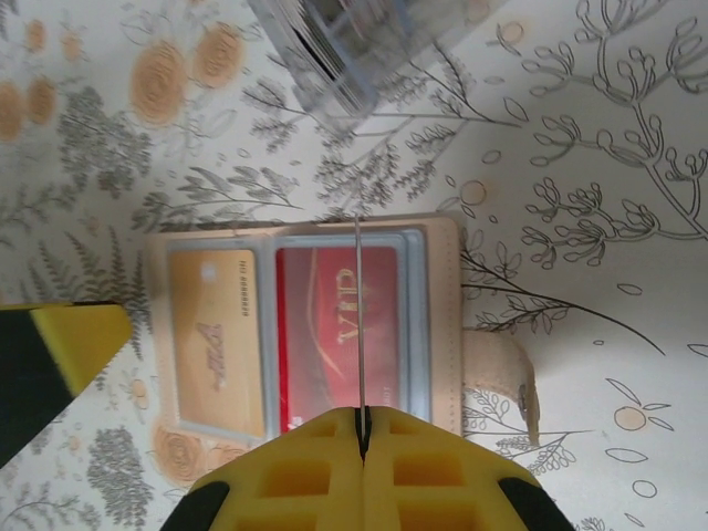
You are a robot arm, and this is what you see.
The picture puts the spot at pixel <276, 116> at a depth of 0.19 metres.
Going straight from the spot at pixel <276, 116> to the spot at pixel <319, 276> covers 0.07 metres.
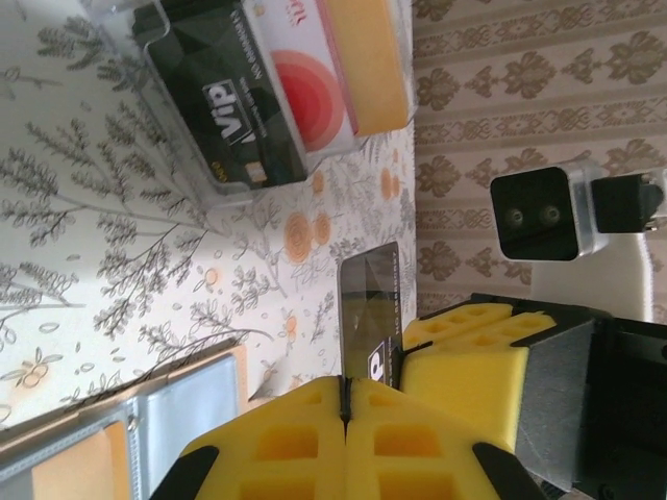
The picture puts the spot at pixel <14, 184> at a depth of 0.14 metres.
Going straight from the spot at pixel <157, 193> to the spot at pixel <559, 426> covers 0.19 metres.
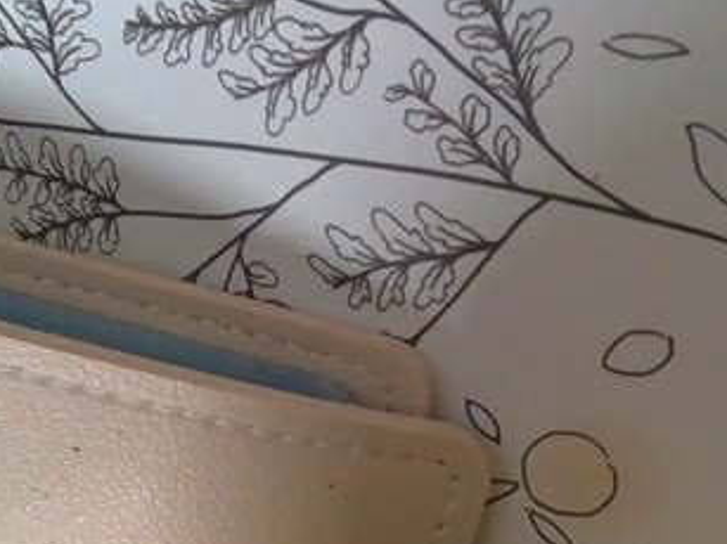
The picture puts the spot at pixel <500, 542> at a depth of 0.09 metres.
Going straight from the spot at pixel <526, 93> to the spot at pixel <140, 159> covers 0.04 metres.
